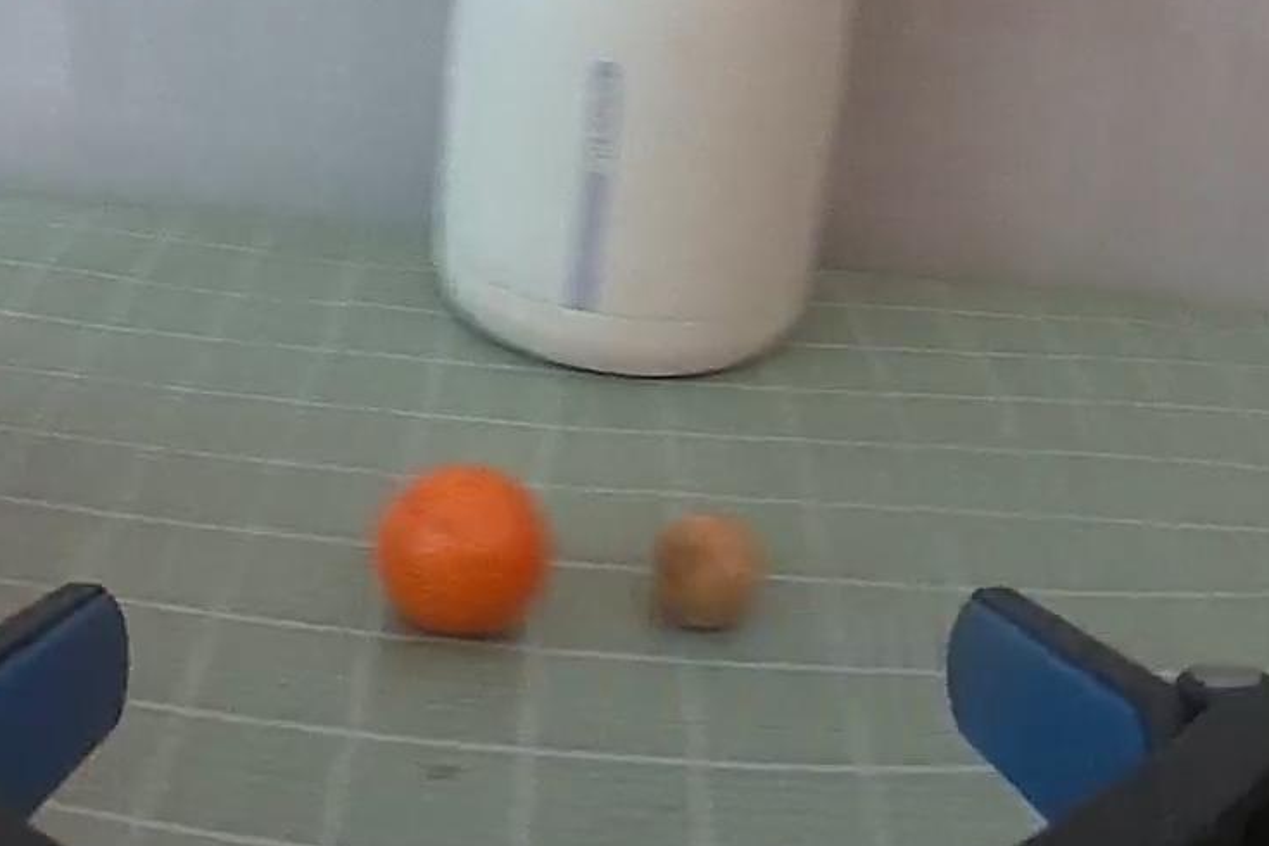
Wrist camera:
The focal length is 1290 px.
| estimated width of the small reddish-orange fruit @ 461,553 | 3.8 cm. |
